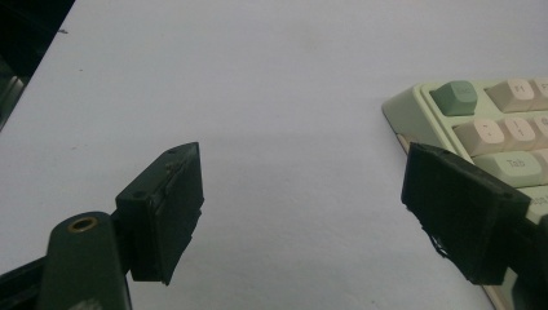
Question: Tell me how far into the scene the spot at pixel (456, 229) sits, measured from the camera.
Answer: The spot at pixel (456, 229) sits about 76 millimeters away.

Question: Compare the spot at pixel (482, 231) with the spot at pixel (274, 244): which one is closer to the camera?
Answer: I'd say the spot at pixel (482, 231).

Question: Camera distance of the spot at pixel (10, 131)?
Answer: About 158 millimeters.

Question: Estimate, in the real 3D scene, the distance from the spot at pixel (446, 43) to the spot at pixel (279, 176).
Answer: Roughly 223 millimeters in a straight line.

Question: What depth does the camera see the spot at pixel (279, 176) at?
Answer: Estimated at 156 millimeters.

Question: Of the spot at pixel (446, 43) and the spot at pixel (204, 253), is the latter farther from the camera?
Answer: no

